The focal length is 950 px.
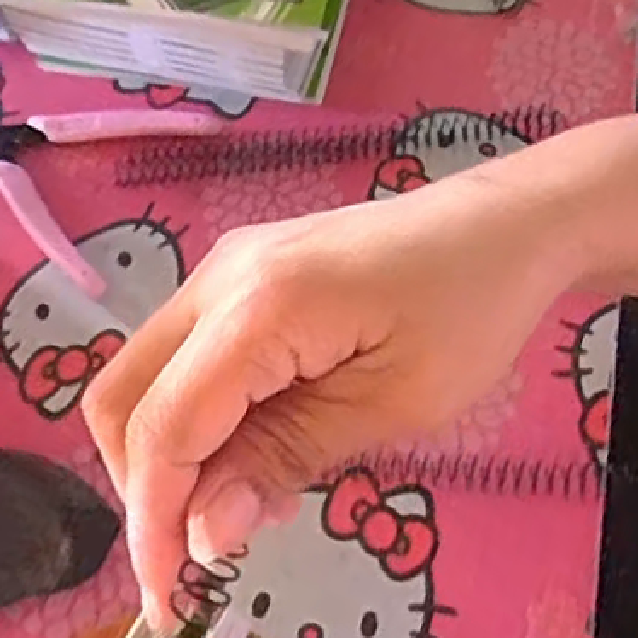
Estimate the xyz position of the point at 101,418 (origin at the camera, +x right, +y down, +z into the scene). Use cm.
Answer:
(-4.8, 2.1, 21.8)

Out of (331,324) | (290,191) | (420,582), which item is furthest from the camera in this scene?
(290,191)

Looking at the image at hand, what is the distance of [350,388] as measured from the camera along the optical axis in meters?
0.21

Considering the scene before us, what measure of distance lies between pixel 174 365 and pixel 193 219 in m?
0.23

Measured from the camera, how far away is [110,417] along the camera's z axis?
0.22 meters

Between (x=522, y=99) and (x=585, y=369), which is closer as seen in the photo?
(x=585, y=369)

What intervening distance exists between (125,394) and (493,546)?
192mm

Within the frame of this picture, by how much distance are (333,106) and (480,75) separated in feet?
0.24

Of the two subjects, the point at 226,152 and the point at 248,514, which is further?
the point at 226,152

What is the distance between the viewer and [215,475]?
21.0 cm

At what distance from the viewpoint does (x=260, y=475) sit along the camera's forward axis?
8.34 inches

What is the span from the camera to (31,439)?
0.39m

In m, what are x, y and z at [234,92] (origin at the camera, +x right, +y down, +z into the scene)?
(-0.042, -0.111, 0.456)

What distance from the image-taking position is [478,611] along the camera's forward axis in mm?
355

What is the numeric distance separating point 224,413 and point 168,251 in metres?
0.23

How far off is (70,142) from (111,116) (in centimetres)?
2.3

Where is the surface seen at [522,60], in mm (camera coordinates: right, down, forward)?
(102, -129, 457)

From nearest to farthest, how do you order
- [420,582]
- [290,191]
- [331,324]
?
[331,324] → [420,582] → [290,191]

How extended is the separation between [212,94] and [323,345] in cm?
28.7

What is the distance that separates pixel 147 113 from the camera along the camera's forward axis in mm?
449

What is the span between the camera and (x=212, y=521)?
0.21 meters

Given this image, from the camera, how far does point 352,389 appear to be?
21.0cm

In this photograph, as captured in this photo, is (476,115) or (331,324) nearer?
(331,324)
